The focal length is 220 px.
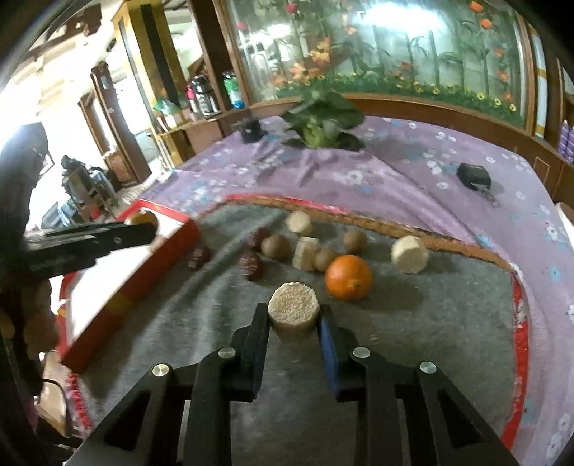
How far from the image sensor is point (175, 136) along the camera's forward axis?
1.742 meters

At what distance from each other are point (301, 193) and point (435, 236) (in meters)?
0.168

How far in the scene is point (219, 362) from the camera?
7.0cm

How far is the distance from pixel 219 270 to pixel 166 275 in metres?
0.072

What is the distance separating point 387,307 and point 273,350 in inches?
3.64

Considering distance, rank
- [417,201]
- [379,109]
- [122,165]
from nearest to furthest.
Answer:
[417,201]
[379,109]
[122,165]

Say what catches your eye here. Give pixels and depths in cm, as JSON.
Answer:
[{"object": "grey mat", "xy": [412, 322], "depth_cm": 14.2}, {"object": "pale cut chunk", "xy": [293, 309], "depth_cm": 10.9}]

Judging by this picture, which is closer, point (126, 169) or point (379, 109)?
point (379, 109)

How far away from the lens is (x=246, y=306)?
18.3cm

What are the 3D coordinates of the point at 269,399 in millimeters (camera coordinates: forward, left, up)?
(128, 13, -98)

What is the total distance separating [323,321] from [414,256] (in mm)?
107

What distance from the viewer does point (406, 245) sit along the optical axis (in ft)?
0.522

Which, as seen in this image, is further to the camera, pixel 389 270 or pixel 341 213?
pixel 341 213

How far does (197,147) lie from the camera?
5.131 ft

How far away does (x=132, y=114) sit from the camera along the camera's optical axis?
244.8 centimetres

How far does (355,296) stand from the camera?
150 millimetres

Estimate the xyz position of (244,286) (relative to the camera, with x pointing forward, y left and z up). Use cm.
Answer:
(19.8, 4.0, -2.9)

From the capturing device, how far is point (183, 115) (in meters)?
1.562
